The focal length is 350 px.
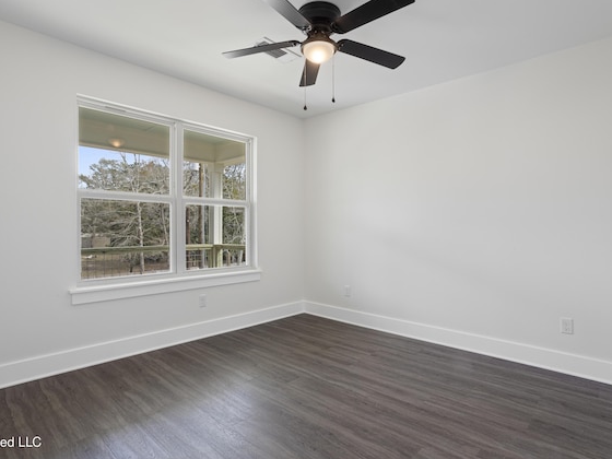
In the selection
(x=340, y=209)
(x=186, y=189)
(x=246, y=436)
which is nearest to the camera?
(x=246, y=436)

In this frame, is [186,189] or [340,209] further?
[340,209]

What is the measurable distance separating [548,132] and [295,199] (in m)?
2.79

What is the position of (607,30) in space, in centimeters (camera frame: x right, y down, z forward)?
(217, -144, 263)

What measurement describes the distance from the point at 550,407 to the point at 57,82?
13.9 feet

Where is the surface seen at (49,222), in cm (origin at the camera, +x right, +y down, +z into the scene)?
(-200, -6, 269)

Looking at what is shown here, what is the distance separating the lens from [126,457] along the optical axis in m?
1.75

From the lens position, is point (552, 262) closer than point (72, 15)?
No

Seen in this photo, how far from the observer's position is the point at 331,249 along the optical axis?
4516mm

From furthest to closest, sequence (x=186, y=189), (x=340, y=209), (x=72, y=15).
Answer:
(x=340, y=209), (x=186, y=189), (x=72, y=15)

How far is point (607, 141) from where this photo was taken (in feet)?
9.02

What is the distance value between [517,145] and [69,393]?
158 inches

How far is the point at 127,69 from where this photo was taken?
3.12m

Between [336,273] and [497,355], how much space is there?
1920 millimetres

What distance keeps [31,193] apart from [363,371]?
2919mm

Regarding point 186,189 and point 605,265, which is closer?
point 605,265

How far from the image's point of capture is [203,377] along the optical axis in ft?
8.82

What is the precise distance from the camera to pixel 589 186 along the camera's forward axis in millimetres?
2815

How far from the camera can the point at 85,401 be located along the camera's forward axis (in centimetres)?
229

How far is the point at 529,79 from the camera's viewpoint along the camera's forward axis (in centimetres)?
307

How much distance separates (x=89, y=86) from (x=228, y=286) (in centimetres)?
231

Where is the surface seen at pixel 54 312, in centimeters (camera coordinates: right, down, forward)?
(-197, 64, 270)

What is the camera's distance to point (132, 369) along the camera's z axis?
2807mm
